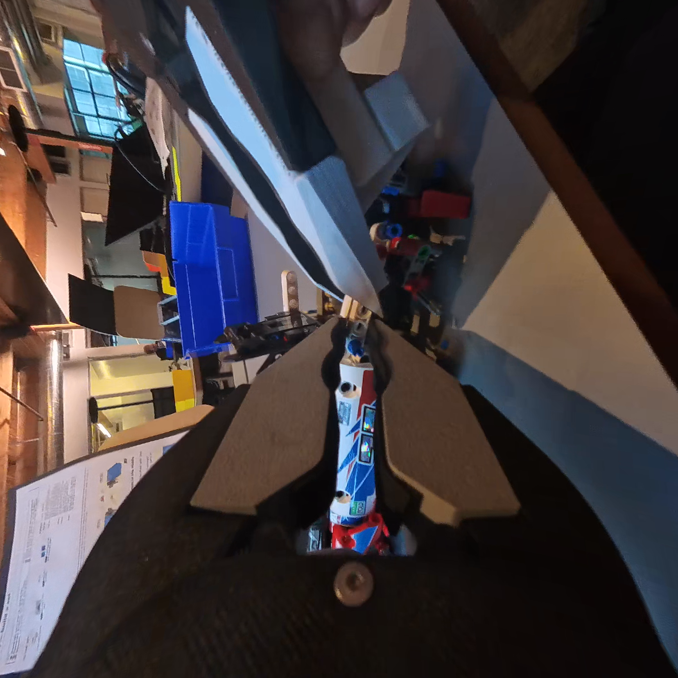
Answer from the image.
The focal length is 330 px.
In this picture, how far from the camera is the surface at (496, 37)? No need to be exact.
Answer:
85 cm.
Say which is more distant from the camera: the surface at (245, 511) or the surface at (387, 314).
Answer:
The surface at (387, 314).
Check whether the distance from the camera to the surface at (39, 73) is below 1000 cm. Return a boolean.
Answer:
True
